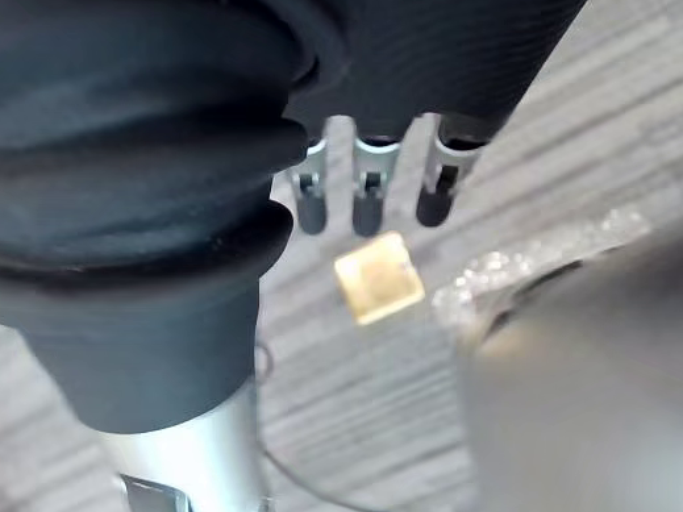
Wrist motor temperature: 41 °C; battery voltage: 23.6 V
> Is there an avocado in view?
No, there isn't.
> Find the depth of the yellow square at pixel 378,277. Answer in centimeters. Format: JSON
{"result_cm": 61}
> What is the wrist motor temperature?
41 °C
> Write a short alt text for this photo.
A robot gripper's dark fingertips above a small yellow square on a grey, wood-grained surface.
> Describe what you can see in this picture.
Black and silver robot parts surround a small yellowish square on a streaky grey surface, with some clear, shiny material and a blurry greyish-beige shape on the right.
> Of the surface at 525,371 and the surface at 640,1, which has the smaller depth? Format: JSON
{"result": "surface at 525,371"}
